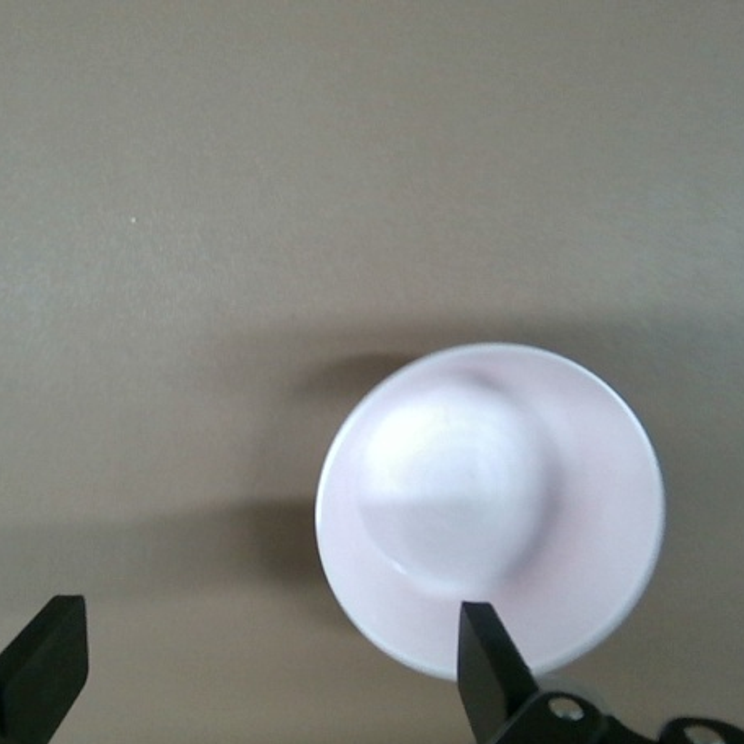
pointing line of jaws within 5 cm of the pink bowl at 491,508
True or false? false
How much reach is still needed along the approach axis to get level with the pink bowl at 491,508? 3.7 in
